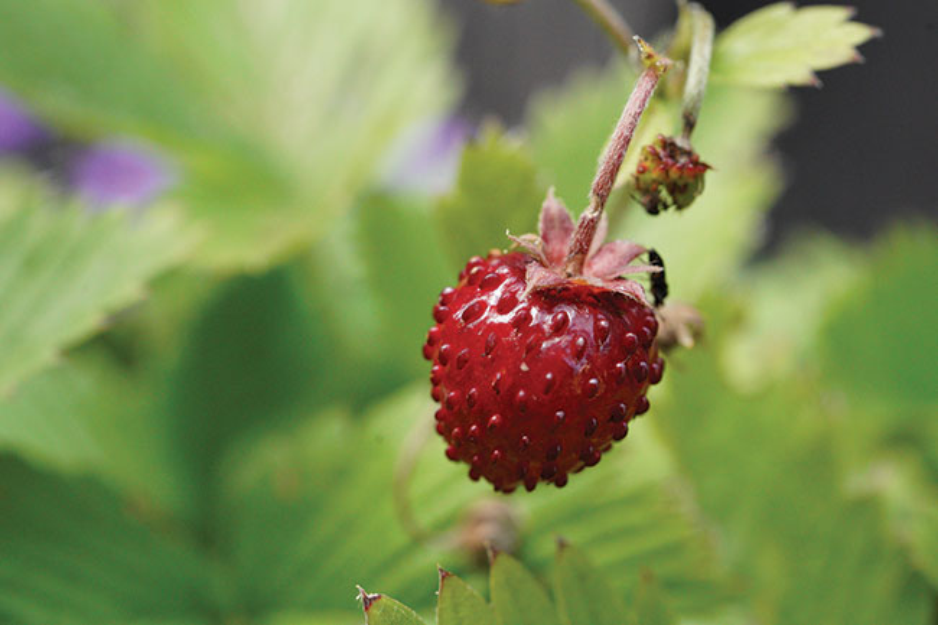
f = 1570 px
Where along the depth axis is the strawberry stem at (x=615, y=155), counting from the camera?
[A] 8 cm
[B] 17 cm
A
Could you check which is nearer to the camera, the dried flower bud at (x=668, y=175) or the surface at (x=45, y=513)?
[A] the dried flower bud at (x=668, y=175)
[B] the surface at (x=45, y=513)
A
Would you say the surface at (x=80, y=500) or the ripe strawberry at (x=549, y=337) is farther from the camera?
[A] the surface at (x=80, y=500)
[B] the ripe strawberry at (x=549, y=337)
A
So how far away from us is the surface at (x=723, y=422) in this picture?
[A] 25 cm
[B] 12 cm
B
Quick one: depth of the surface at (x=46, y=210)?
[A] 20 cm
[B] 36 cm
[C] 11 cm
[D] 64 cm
C
